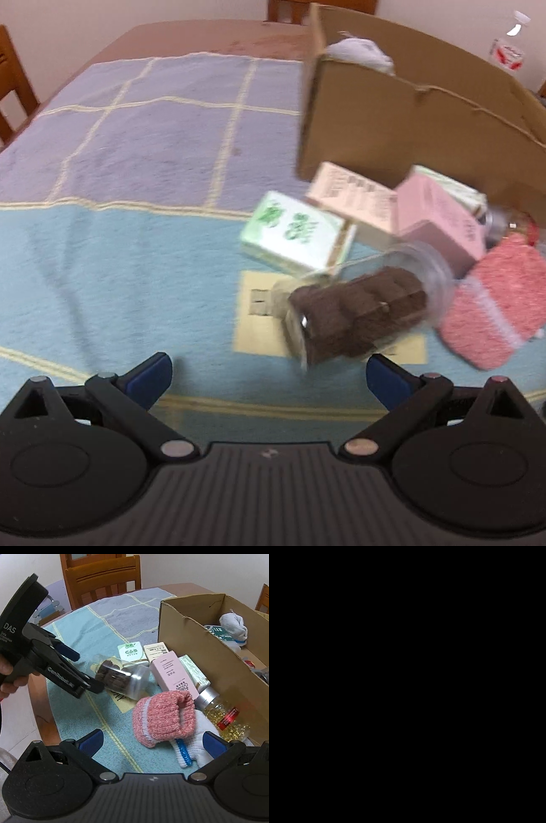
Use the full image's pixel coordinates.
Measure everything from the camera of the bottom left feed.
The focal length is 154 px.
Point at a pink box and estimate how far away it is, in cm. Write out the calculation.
Location: (172, 674)
Opposite edges: (160, 687), (186, 672)
Span in the image = √((186 − 160)² + (687 − 672)²) = 30 px
Actual span ≈ 4.4 cm
Depth = focal length × actual span ÷ span in the image = 154 × 4.4 ÷ 30 = 22.6 cm
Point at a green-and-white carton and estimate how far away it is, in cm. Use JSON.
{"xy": [133, 652], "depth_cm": 27.3}
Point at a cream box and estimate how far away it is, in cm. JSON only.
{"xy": [157, 650], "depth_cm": 27.0}
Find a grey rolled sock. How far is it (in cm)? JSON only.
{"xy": [235, 626], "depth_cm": 29.2}
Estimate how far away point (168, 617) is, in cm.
23.0
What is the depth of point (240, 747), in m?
0.078
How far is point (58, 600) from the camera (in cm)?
119.6
